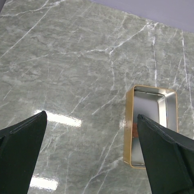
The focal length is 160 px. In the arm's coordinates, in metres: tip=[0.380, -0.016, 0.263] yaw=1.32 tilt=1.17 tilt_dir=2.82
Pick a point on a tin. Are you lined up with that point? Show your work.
Tin: at (130, 133)
Where the gripper would land, going straight down: (78, 133)
Offset right in the image: about 0.121 m
Offset up in the image: about 0.001 m
Image right, in the arm's axes = (cos(yaw), sin(yaw)) = (cos(1.32), sin(1.32)) = (0.248, 0.969)
Image up, in the arm's axes = (-sin(yaw), cos(yaw)) = (-0.969, 0.248)
Move = offset right * image right + offset up * image up = 0.121 * (0.248, 0.969) + 0.001 * (-0.969, 0.248) = (0.029, 0.117) m
Target = tip + move = (0.380, -0.016) + (0.029, 0.117) = (0.409, 0.101) m
Distance to move = sqrt(0.029^2 + 0.117^2) = 0.121 m
Lined up (within 0.02 m)? 0.121 >= 0.02, so no
